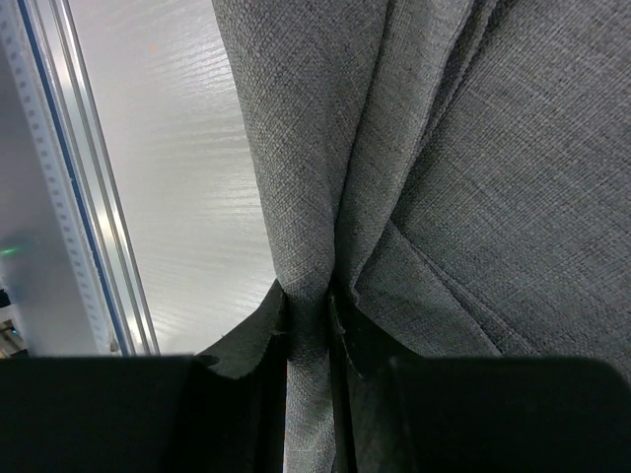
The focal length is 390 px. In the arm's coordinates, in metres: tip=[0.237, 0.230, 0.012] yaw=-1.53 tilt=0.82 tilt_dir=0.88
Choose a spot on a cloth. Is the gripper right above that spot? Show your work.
Cloth: pixel (441, 142)
Spot straight below the gripper: (326, 280)
Gap right in the picture ≈ 0.042 m
Gap up in the picture ≈ 0.058 m
Picture right, in the arm's axes = (cos(yaw), sin(yaw)) = (cos(-1.53), sin(-1.53)) = (0.041, -0.999)
Picture up, in the arm's axes = (-sin(yaw), cos(yaw)) = (0.999, 0.041)
Move = gap right × picture right + gap up × picture up = 0.042 × (0.041, -0.999) + 0.058 × (0.999, 0.041) = (0.060, -0.040) m
Goal = tip + move = (0.237, 0.230) + (0.060, -0.040) = (0.297, 0.190) m
Length of the move = √(0.060² + (-0.040)²) = 0.072 m
Lined up (within 0.02 m)? 0.072 ≥ 0.02, so no
